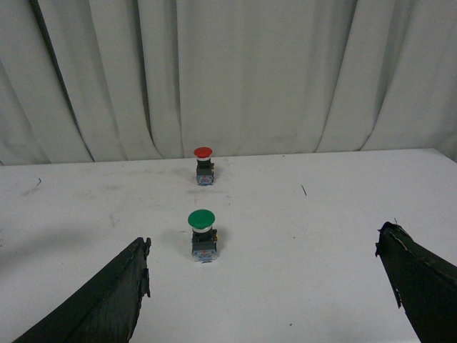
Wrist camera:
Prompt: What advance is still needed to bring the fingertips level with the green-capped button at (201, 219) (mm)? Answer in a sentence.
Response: Along where the gripper points, the separation between its tips and the green-capped button at (201, 219) is 240 mm.

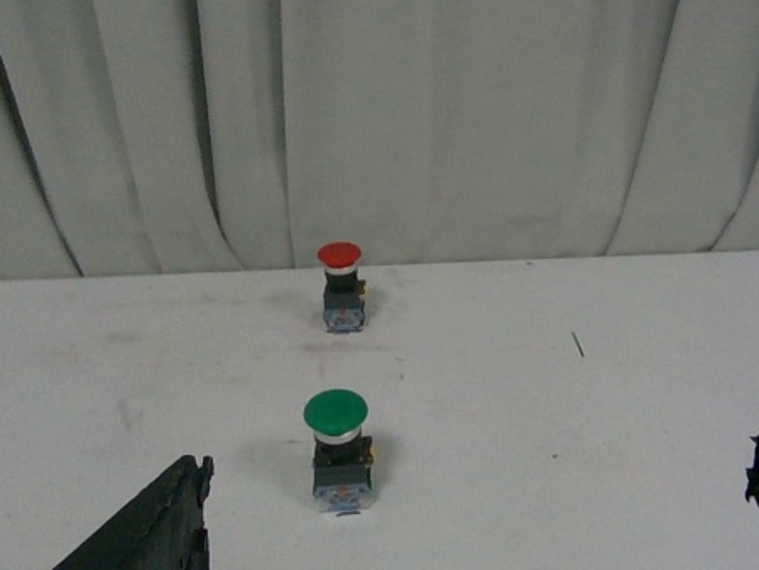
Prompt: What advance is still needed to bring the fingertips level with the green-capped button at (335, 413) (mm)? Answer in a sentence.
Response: Along where the gripper points, the separation between its tips and the green-capped button at (335, 413) is 240 mm.

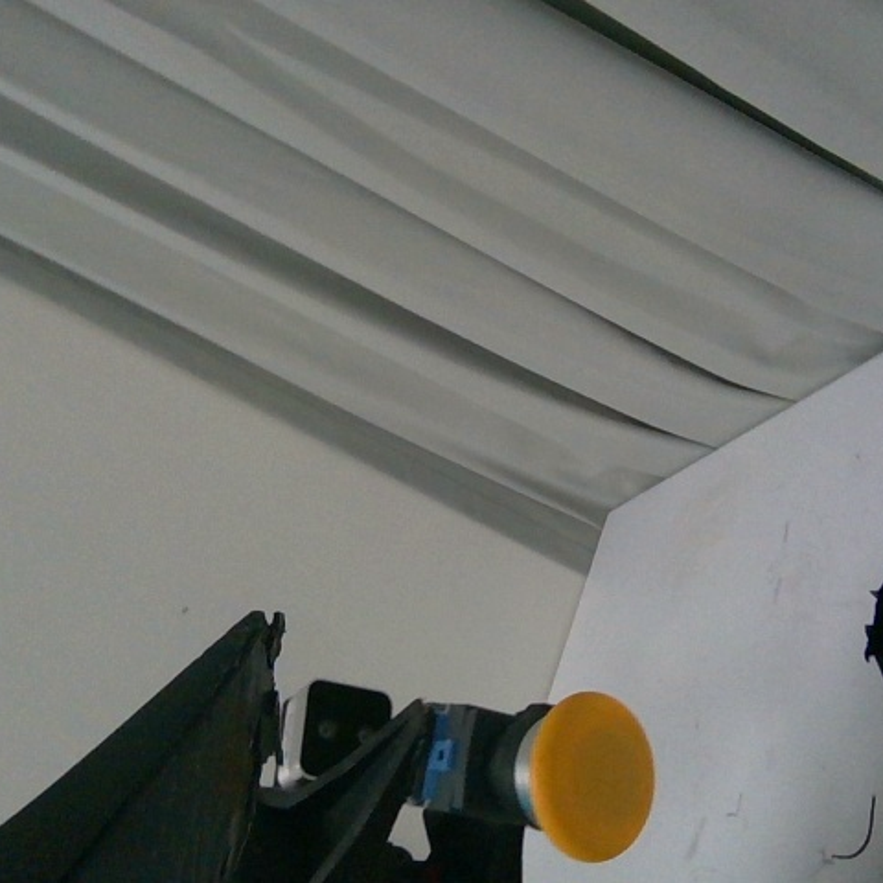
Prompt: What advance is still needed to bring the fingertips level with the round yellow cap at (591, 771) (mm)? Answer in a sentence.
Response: Along where the gripper points, the separation between its tips and the round yellow cap at (591, 771) is 39 mm.

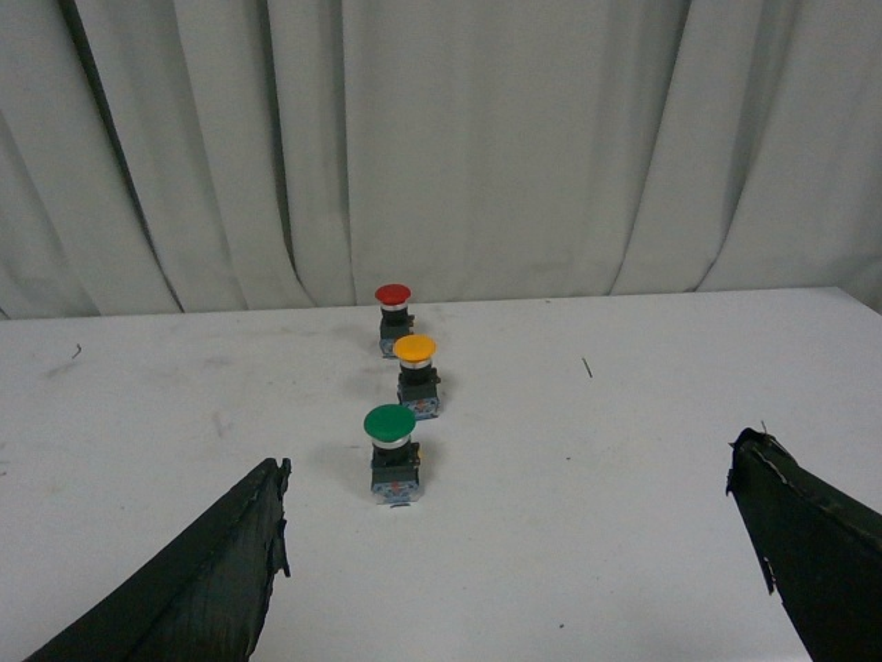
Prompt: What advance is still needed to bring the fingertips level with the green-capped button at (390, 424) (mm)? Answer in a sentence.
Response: Along where the gripper points, the separation between its tips and the green-capped button at (390, 424) is 239 mm.

